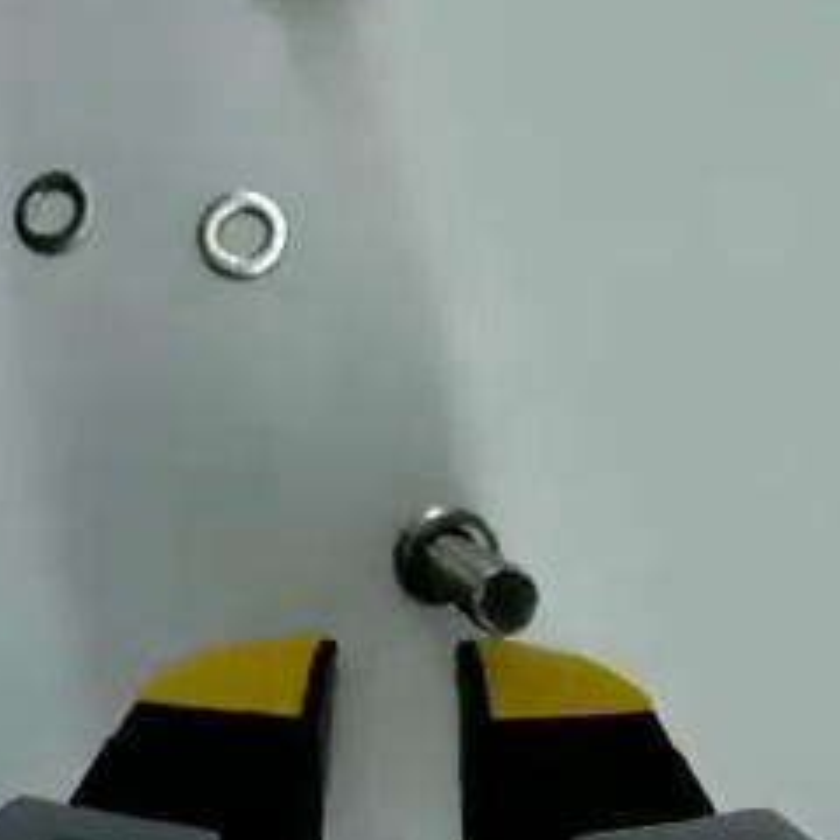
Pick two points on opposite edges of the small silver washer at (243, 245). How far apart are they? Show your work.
Physical size: about 1.9 cm
Edge pixels: (243, 190), (243, 278)
Size in the image = 278 - 190 = 88 px
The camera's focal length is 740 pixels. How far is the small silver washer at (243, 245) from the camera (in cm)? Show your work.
Distance = focal length * physical size / size in the image = 740 * 1.9 / 88 = 16.0 cm
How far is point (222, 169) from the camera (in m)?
0.16
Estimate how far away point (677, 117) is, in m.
0.17
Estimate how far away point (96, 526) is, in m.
0.14
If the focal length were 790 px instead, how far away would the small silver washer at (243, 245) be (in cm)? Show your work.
Distance = focal length * physical size / size in the image = 790 * 1.9 / 88 = 17.1 cm
